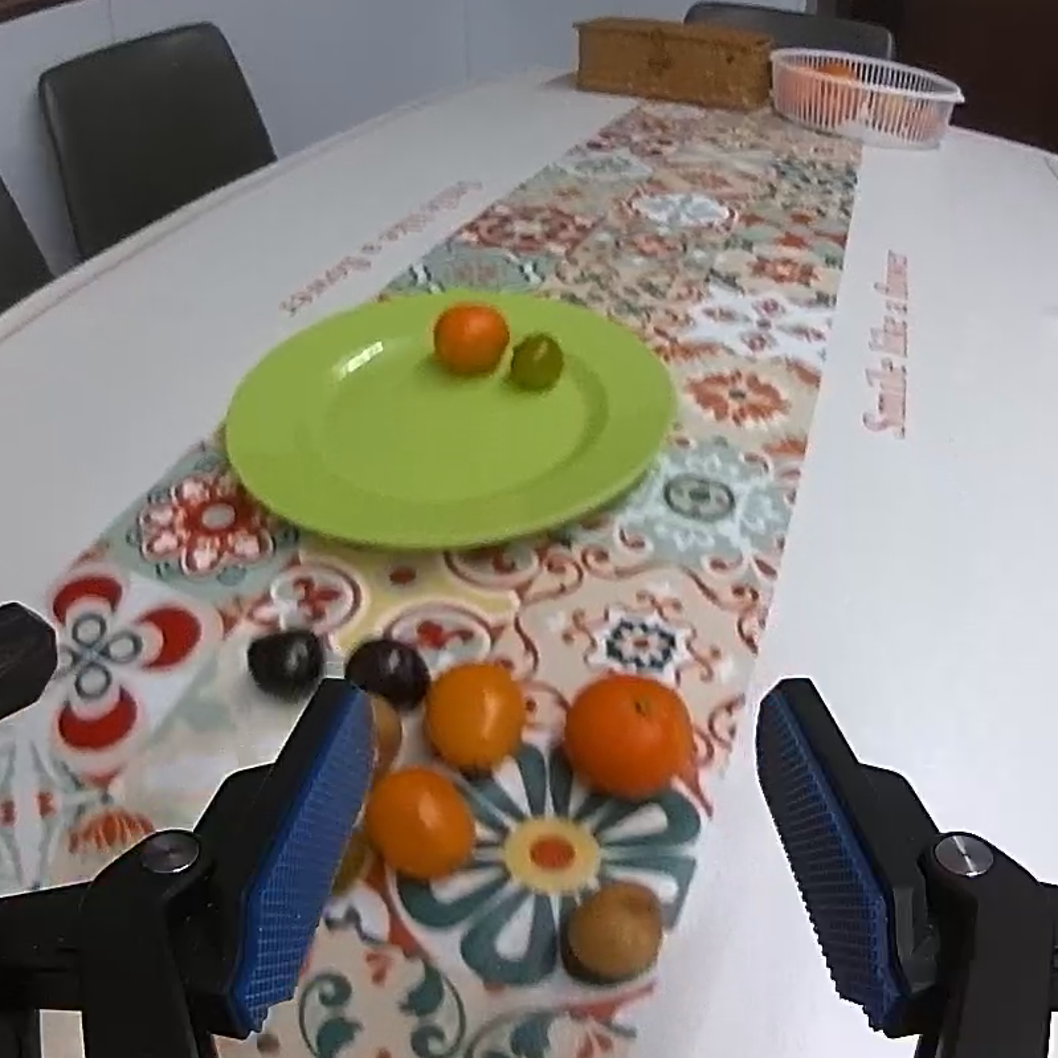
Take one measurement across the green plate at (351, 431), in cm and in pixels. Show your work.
Physical span ≈ 21.5 cm
Edges: (227, 421), (670, 421)
Span in pixels = 670 - 227 = 443 px
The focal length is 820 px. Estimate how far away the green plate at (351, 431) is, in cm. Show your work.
Depth = focal length × physical span / span in pixels = 820 × 21.5 / 443 = 39.8 cm
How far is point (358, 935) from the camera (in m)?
0.21
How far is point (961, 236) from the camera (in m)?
0.66
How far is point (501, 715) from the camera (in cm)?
24.6
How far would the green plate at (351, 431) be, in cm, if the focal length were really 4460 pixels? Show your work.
Depth = focal length × physical span / span in pixels = 4460 × 21.5 / 443 = 216.5 cm
